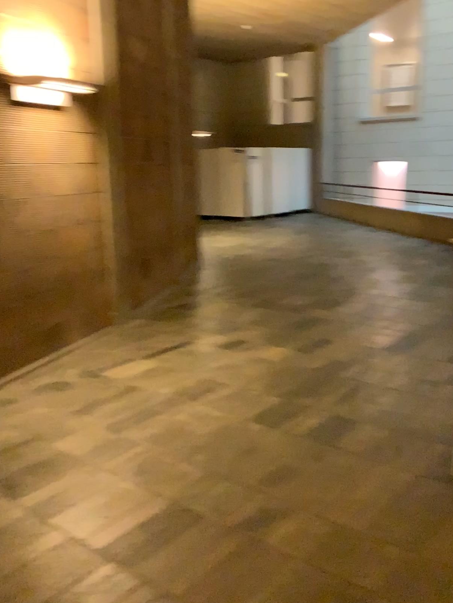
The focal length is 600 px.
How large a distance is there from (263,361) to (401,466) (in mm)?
1761

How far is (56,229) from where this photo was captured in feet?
15.6

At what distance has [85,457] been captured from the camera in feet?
10.8

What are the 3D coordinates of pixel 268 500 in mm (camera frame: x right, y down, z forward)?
(197, 920, 2822)

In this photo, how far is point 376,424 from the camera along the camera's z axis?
3.58 m

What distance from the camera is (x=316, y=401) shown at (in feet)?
12.9

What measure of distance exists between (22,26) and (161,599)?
12.6 ft

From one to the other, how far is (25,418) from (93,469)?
870 mm

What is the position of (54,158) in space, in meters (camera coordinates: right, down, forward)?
(-1.34, -1.11, 4.68)

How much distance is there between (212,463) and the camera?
3171mm

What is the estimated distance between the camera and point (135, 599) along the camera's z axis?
7.32 feet

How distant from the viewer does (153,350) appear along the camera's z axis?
4.99 meters

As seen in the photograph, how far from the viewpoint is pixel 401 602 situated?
2173mm

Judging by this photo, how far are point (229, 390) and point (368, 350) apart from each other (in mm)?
1343

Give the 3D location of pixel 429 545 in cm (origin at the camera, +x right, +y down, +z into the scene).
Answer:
(82, 99, 246)

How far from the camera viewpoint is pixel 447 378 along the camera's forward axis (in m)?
4.27

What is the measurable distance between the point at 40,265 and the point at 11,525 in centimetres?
235
